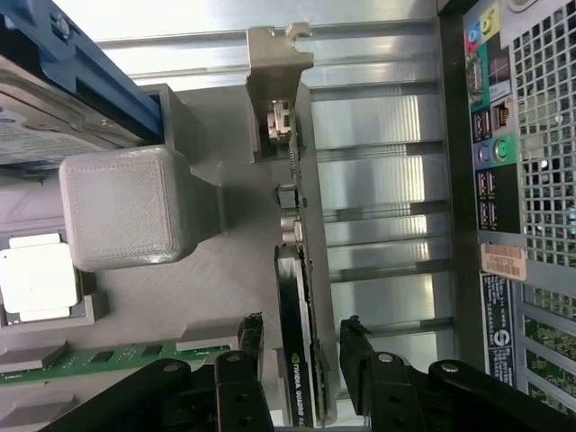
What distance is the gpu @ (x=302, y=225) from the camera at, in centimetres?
about 15.1 centimetres
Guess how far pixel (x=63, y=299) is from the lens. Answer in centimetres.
about 20.4 centimetres
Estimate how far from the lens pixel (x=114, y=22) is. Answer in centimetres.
about 22.5 centimetres
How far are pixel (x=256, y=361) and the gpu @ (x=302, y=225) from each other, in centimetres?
about 6.3 centimetres
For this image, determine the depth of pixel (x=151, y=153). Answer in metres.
about 0.083 metres
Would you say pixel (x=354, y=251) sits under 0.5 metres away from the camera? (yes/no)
yes
